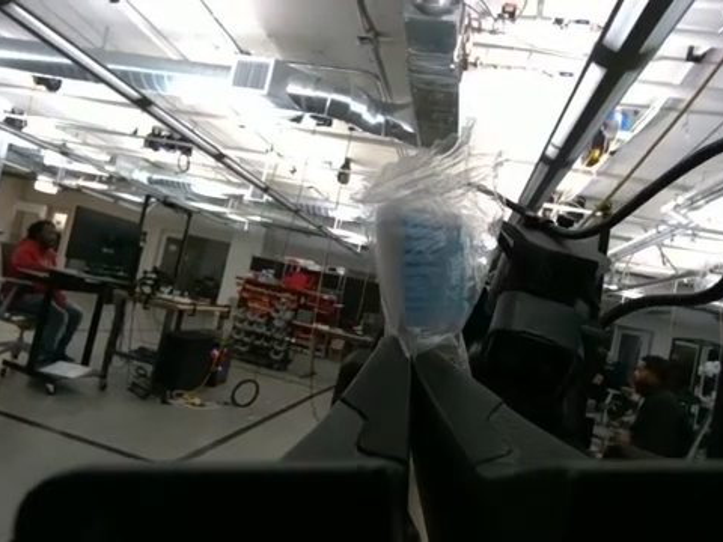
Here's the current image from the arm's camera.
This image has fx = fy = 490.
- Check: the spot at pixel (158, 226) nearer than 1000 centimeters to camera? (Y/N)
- Y.
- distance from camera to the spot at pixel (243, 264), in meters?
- 5.587 meters.
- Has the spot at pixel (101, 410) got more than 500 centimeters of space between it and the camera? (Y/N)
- N.
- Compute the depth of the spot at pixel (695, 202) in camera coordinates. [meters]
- 3.443 meters.
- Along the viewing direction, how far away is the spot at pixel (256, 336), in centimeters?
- 554.9 centimeters.
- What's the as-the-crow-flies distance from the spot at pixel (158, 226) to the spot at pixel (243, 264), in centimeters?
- 100.0 centimeters.
